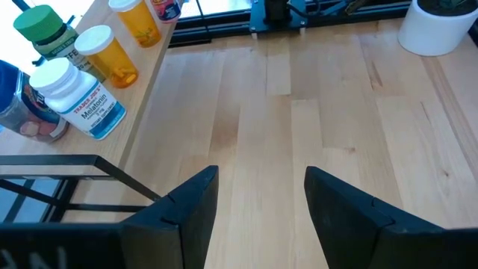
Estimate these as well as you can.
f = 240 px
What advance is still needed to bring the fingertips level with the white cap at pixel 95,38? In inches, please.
Roughly 7.6 in ahead of the tips.
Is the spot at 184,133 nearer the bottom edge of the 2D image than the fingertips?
No.
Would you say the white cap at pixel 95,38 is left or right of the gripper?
Easy: left.
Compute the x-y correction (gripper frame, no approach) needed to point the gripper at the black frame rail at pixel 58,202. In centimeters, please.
Go 30.8 cm left and 17.9 cm down.
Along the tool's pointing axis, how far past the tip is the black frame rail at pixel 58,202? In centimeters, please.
23.2 cm ahead.
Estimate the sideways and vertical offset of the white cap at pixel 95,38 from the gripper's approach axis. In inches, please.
It's 6.9 in left and 2.6 in up.
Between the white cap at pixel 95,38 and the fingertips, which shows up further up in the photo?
In the photo, the white cap at pixel 95,38 appears further up.
